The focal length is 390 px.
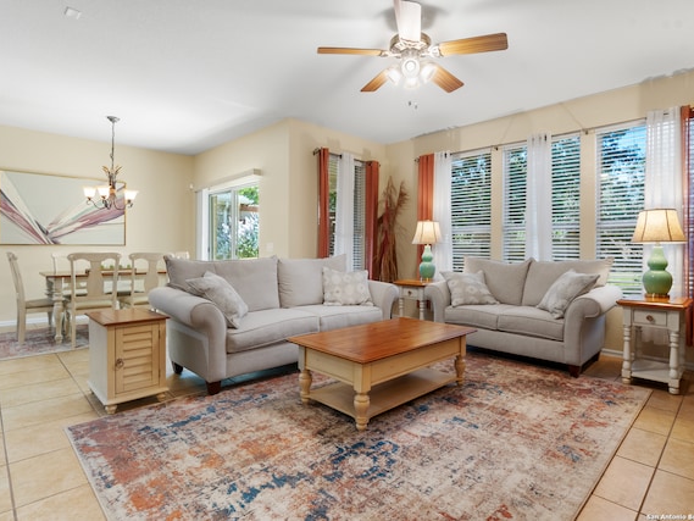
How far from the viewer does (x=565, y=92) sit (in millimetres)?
3878

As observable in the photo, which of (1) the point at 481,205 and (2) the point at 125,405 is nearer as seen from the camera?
(2) the point at 125,405

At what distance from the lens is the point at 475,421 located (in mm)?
2344

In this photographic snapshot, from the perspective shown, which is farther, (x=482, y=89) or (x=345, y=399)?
(x=482, y=89)

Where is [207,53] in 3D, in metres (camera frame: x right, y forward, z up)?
(-1.13, 3.25, 1.70)

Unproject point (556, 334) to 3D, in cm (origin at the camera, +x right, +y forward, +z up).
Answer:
(175, 319, -62)

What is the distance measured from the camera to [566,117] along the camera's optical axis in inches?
163

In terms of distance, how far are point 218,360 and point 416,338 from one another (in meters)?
1.40

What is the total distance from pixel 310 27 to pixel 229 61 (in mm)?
911

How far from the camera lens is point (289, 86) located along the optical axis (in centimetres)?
386

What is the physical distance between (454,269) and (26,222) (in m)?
5.81

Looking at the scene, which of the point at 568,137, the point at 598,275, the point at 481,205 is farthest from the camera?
the point at 481,205

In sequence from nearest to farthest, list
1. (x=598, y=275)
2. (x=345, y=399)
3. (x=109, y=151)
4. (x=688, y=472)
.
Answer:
(x=688, y=472) < (x=345, y=399) < (x=598, y=275) < (x=109, y=151)

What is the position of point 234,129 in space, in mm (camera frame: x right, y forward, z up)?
(-1504, 5325, 1756)

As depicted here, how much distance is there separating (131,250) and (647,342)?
271 inches

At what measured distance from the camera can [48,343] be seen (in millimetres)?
4308

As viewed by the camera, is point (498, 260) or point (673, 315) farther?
point (498, 260)

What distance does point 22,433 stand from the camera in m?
2.26

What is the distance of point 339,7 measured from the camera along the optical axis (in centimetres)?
261

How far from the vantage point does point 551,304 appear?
333 centimetres

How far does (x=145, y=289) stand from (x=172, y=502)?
135 inches

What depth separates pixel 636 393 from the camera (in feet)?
9.19

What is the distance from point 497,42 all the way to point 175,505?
115 inches
